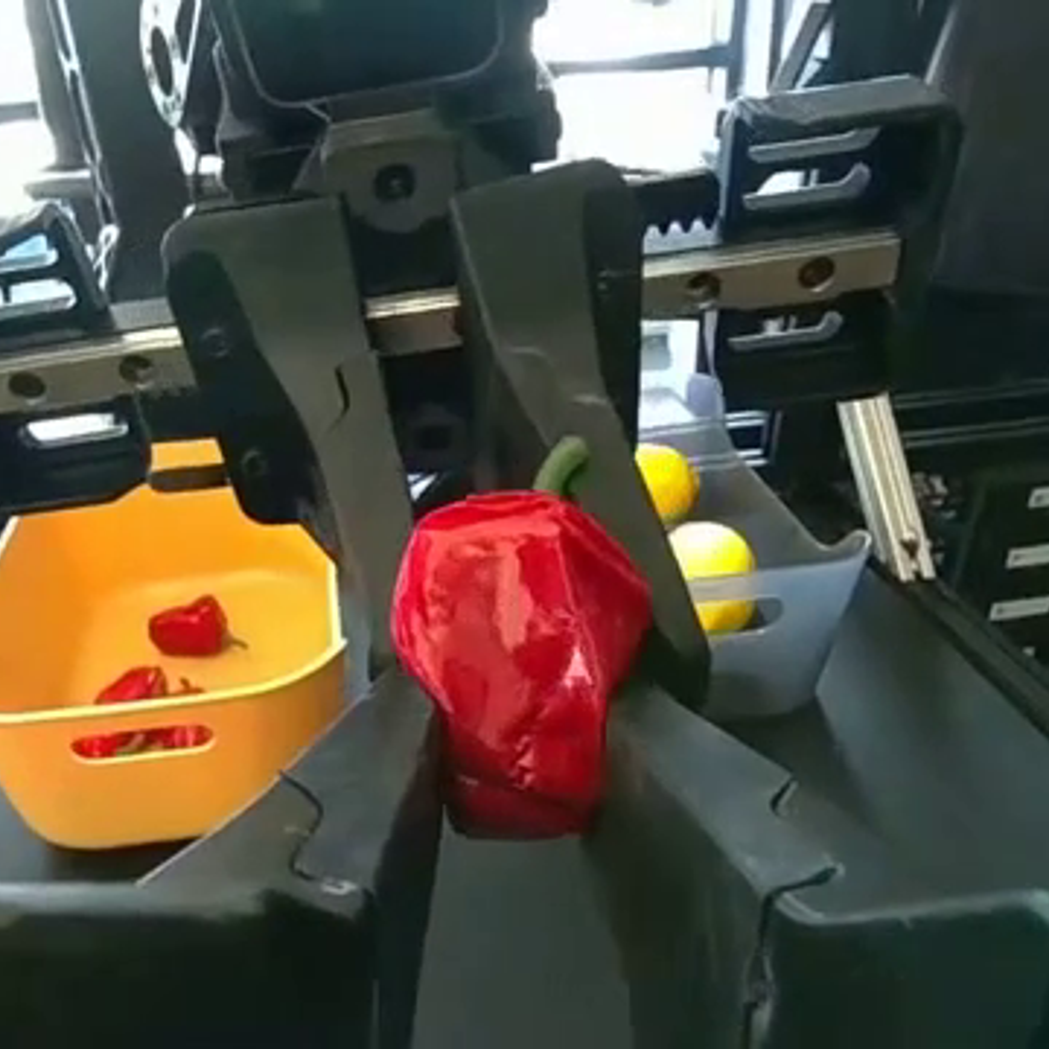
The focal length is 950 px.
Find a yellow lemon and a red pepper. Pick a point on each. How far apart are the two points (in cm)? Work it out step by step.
Yellow lemon: pixel (727, 549), depth ≈ 41.4 cm
Red pepper: pixel (190, 630), depth ≈ 43.6 cm
Difference across the image ≈ 24.4 cm
Depth difference = 43.6 − 41.4 = 2.2 cm
Straight-line distance = √(difference across the image² + depth difference²) = √(24.4² + 2.2²) = 24.5 cm
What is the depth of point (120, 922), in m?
0.036
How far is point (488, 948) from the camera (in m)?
0.307
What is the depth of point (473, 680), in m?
0.094
